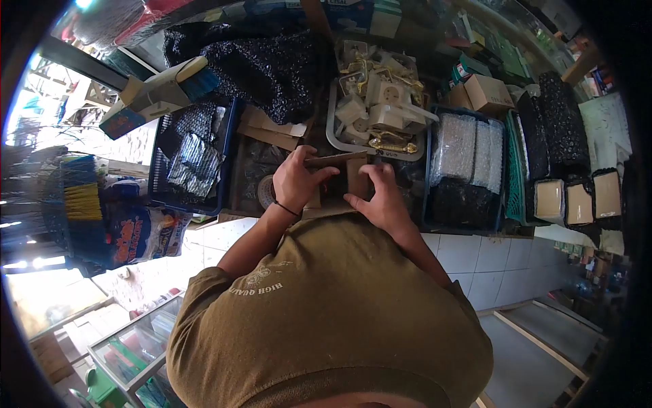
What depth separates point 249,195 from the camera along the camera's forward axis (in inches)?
20.69

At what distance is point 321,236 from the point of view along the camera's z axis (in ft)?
1.061

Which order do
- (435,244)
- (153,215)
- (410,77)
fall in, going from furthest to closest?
(435,244)
(153,215)
(410,77)

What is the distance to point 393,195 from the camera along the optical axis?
0.328m

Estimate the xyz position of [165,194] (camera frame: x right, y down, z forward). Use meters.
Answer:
(-0.472, -0.039, 0.518)

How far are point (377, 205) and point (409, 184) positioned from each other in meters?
0.232

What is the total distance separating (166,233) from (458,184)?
0.875m

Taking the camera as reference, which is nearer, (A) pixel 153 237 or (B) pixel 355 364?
(B) pixel 355 364

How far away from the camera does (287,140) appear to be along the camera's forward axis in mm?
481

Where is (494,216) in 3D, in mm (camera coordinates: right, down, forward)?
(435, 21, 379)

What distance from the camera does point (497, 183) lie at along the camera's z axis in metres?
0.354

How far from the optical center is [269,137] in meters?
0.482

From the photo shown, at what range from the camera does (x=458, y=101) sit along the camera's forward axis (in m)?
0.384

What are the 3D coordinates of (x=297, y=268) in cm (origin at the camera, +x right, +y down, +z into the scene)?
(-2.2, 6.5, 21.9)

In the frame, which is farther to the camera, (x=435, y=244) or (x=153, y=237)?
(x=435, y=244)

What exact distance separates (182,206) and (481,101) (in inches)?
30.94

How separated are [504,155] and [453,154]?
16.3 cm

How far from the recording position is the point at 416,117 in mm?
382

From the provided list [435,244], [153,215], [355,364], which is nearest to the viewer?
[355,364]

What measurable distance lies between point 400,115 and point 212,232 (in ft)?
4.341

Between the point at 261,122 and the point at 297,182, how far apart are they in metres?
0.237

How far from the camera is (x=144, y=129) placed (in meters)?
1.464
